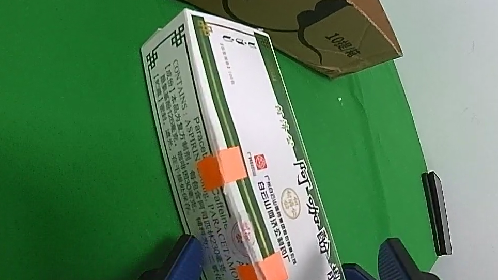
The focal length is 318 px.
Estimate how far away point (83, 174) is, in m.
0.10
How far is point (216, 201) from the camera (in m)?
0.11
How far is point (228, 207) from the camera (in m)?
0.11
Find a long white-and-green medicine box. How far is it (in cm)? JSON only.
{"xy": [256, 212], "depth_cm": 11.5}
